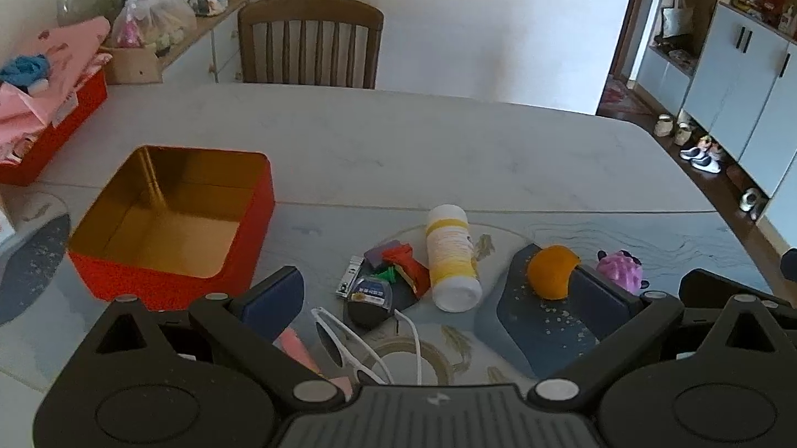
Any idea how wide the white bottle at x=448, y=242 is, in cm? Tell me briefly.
The real width of the white bottle at x=448, y=242 is roughly 4.1 cm.
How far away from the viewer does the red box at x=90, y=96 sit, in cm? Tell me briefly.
From where the picture was taken, the red box at x=90, y=96 is about 54.2 cm away.
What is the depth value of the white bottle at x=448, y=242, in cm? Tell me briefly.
From the lens, the white bottle at x=448, y=242 is about 38.6 cm away.
